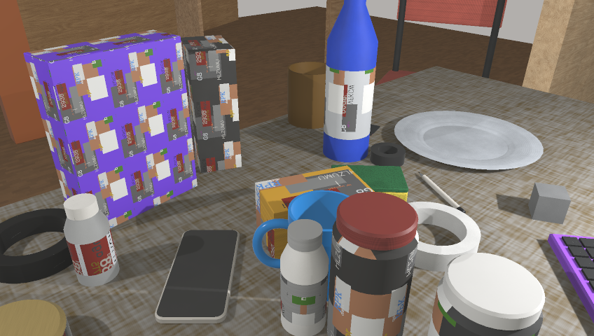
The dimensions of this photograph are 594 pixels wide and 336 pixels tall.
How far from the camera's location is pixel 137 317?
1.433ft

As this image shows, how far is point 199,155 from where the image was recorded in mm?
676

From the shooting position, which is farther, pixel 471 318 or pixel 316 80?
pixel 316 80

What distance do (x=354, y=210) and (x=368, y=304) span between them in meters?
0.075

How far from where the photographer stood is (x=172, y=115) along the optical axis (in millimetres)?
583

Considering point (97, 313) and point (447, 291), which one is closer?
point (447, 291)

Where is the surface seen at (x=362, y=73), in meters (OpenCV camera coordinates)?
(0.096, -0.138, 0.659)

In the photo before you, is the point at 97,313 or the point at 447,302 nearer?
the point at 447,302

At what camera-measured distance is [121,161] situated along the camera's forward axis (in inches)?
21.45

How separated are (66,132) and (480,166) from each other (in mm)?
568

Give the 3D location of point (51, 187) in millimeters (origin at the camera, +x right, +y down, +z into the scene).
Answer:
(-1092, 89, 1997)

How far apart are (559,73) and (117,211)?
4.226ft

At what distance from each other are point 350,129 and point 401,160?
9.5 cm

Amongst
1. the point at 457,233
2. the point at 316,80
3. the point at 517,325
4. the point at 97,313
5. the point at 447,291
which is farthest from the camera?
the point at 316,80

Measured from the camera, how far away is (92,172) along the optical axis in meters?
0.519

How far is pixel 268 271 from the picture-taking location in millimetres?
495

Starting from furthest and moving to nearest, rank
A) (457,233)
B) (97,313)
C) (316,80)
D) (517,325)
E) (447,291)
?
(316,80) > (457,233) > (97,313) > (447,291) > (517,325)

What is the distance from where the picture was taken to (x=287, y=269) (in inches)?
15.24

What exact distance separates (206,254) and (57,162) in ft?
0.689

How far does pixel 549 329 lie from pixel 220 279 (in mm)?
326

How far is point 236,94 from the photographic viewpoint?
0.652m

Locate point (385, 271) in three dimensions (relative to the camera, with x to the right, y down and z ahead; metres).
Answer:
(0.067, 0.078, 0.337)

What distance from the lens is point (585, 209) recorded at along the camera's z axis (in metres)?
0.610
